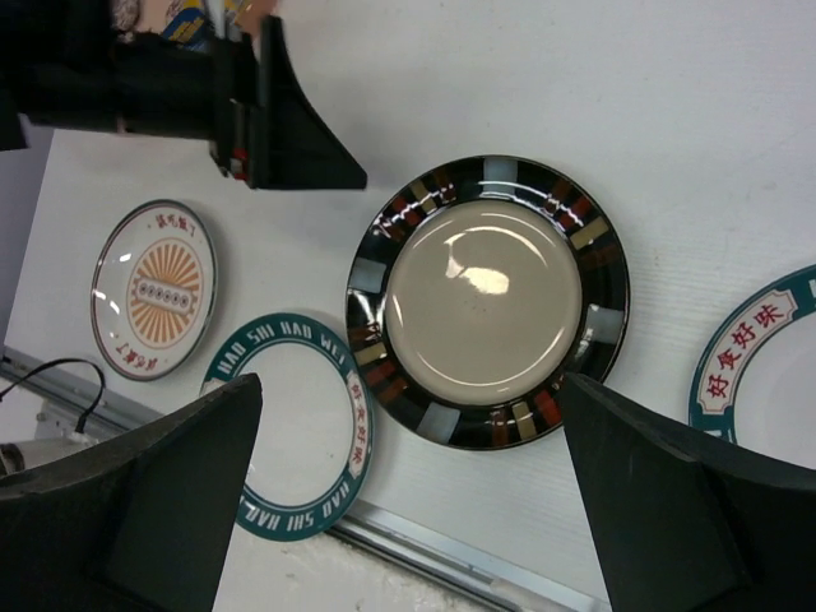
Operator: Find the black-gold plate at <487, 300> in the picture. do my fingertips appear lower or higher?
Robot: lower
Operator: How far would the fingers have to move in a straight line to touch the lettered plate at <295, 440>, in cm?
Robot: 33.6 cm
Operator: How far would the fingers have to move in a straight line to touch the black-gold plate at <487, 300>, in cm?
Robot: 25.0 cm
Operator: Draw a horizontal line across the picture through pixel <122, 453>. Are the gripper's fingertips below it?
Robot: no
